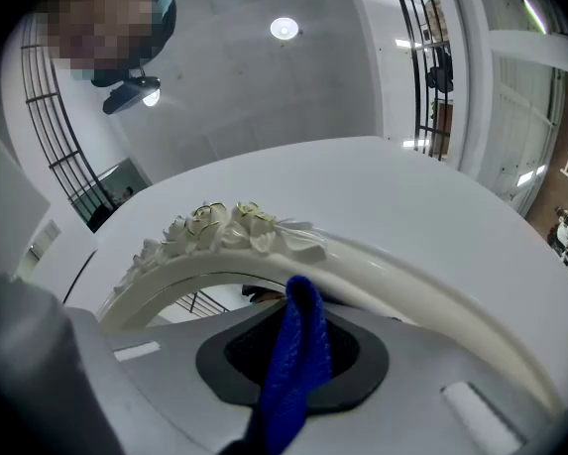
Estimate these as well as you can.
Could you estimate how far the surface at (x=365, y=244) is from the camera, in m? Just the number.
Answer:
0.099
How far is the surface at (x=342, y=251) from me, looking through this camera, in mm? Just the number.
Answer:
98
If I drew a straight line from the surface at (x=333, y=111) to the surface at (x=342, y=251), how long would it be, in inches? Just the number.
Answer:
164.3
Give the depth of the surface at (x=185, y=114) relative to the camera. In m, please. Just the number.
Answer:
2.714
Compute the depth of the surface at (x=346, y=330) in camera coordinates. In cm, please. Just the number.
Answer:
6.6
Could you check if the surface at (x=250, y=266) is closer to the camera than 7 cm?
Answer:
No
